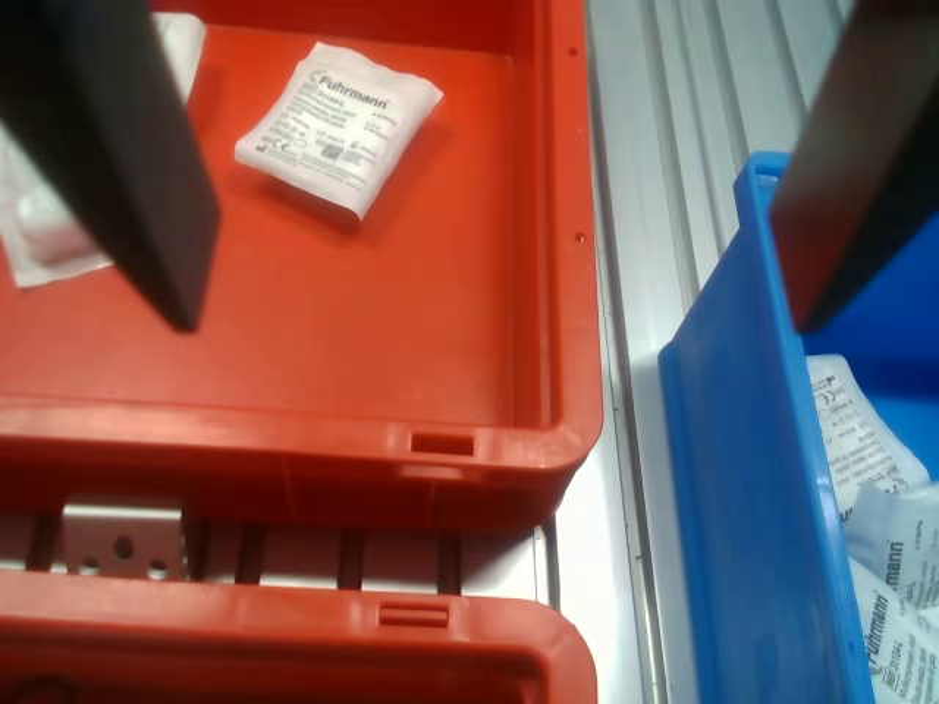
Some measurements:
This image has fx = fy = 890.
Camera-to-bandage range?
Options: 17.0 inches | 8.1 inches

17.0 inches

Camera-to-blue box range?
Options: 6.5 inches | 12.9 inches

12.9 inches

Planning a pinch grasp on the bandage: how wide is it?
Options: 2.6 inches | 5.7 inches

2.6 inches

